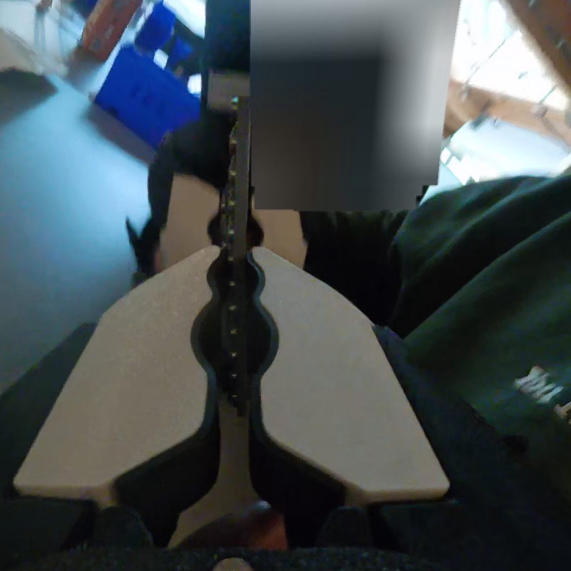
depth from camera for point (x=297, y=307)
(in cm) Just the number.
10.1
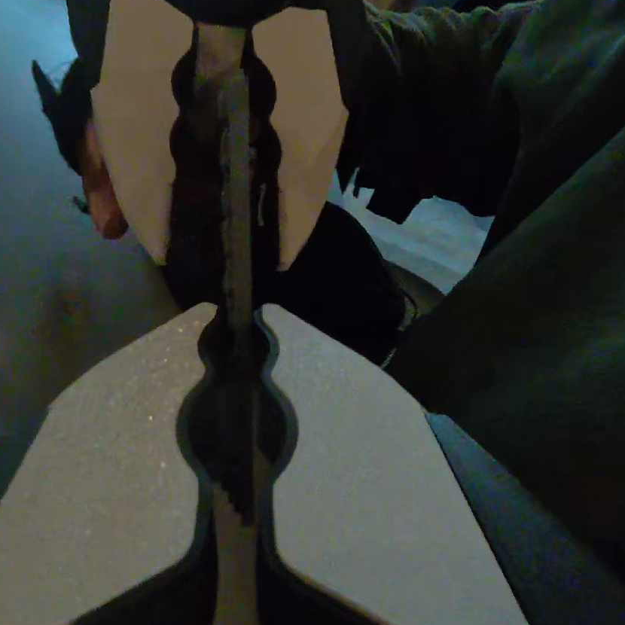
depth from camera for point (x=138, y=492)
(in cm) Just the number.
7.6
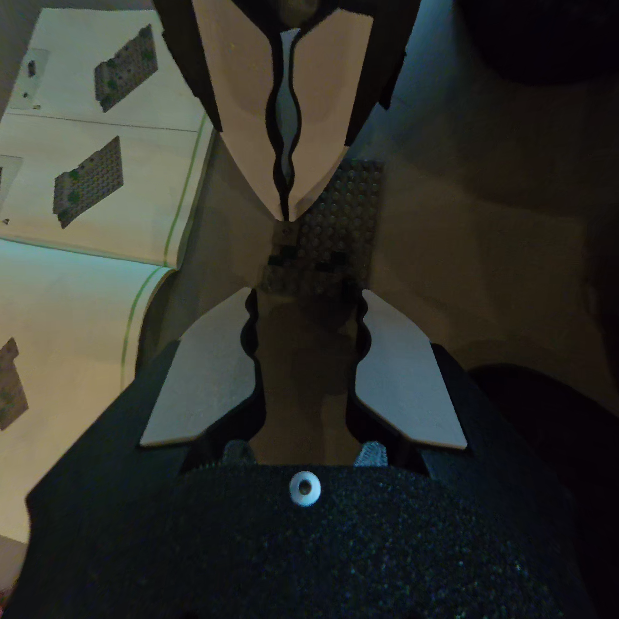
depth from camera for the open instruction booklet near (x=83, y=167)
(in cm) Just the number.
19.3
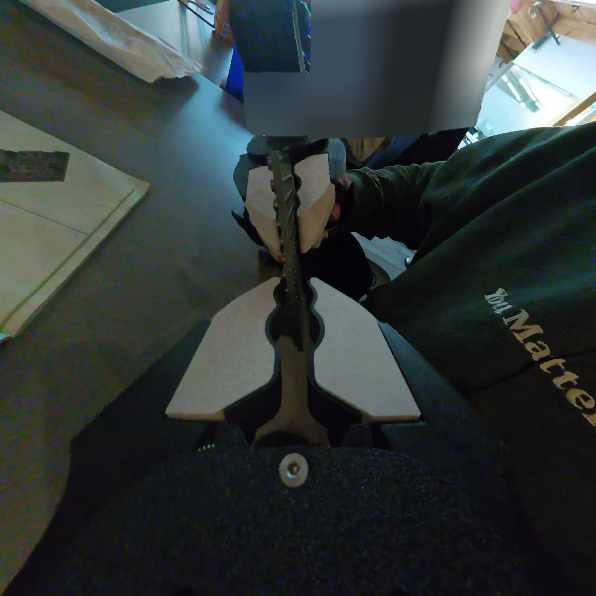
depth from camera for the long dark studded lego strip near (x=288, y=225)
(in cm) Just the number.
11.7
